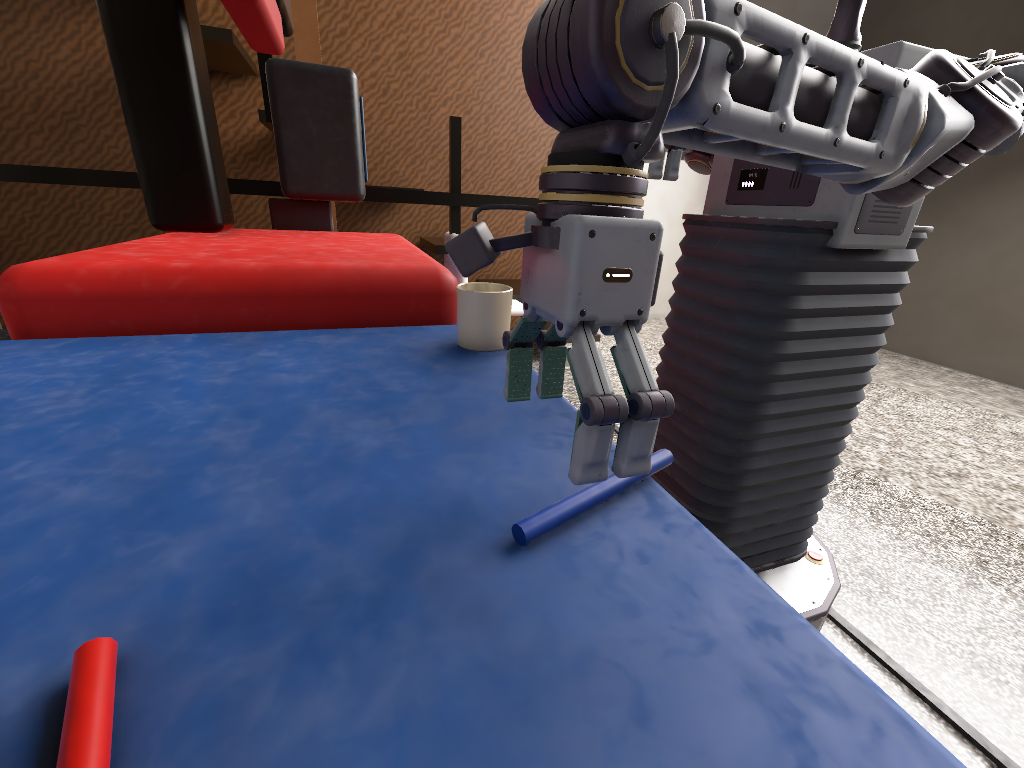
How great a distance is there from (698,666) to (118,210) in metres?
3.51

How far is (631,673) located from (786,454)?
908mm

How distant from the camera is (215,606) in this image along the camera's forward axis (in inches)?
9.71

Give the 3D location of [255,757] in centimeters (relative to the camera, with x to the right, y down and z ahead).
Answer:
(-10.6, 15.5, 18.2)

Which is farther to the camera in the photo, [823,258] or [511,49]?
[511,49]

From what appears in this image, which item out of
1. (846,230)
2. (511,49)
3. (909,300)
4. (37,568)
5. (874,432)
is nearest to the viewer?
(37,568)

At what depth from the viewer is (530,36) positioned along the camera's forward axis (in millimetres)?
240

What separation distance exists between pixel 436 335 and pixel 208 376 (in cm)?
34.0

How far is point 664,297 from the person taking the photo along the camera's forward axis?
480.9 centimetres

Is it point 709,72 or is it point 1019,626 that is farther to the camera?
point 1019,626

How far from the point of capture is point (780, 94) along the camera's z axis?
263mm

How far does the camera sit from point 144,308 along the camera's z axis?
2.297ft

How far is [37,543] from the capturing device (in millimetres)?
282

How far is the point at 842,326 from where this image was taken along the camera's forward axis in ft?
2.79

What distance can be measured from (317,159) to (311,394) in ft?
4.16

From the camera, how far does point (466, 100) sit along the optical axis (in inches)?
114.60

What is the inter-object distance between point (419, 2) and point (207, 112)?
2.16 meters

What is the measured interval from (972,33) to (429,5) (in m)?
4.17

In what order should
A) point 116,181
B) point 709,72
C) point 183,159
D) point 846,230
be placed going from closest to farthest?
1. point 709,72
2. point 846,230
3. point 183,159
4. point 116,181

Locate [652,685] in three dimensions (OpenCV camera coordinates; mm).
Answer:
(70, 150, 218)

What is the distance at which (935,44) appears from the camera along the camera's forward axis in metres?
3.62

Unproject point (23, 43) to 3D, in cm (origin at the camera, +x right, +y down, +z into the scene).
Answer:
(-243.4, -169.6, 218.2)

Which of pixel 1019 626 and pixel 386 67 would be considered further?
pixel 386 67
